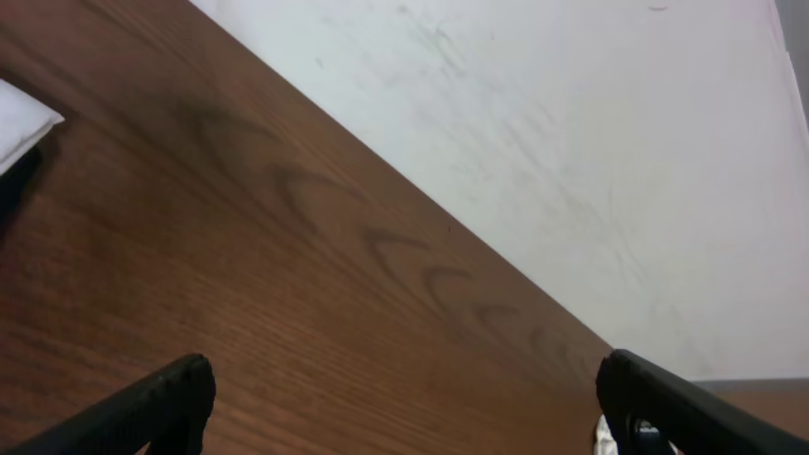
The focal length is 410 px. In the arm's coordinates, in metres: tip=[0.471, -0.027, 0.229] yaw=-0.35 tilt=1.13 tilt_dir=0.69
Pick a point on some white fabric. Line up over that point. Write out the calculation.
White fabric: pixel (29, 119)
Spot straight below the gripper: (112, 397)
Error right in the picture: about -0.084 m
Error up in the picture: about 0.124 m
Picture right, in the arm's axes = (cos(yaw), sin(yaw)) = (cos(-0.35), sin(-0.35)) = (0.939, -0.343)
Picture up, in the arm's axes = (-sin(yaw), cos(yaw)) = (0.343, 0.939)
Move = error right * picture right + error up * picture up = -0.084 * (0.939, -0.343) + 0.124 * (0.343, 0.939) = (-0.036, 0.145) m
Goal = tip + move = (0.471, -0.027) + (-0.036, 0.145) = (0.435, 0.118) m
Length of the move = sqrt((-0.036)^2 + 0.145^2) = 0.149 m
Lined up before moving (within 0.02 m)? 0.149 >= 0.02, so no
